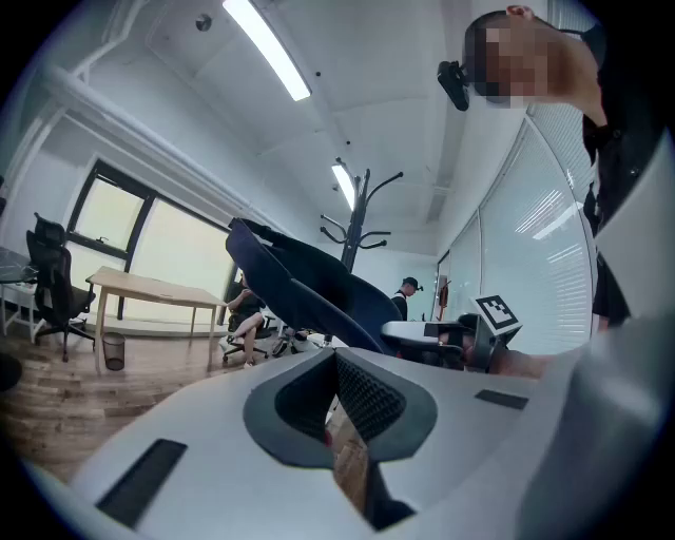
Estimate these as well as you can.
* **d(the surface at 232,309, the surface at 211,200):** 153cm.
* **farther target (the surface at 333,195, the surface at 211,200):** The surface at 333,195.
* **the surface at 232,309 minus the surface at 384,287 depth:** -167cm.
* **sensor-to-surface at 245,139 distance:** 185cm.
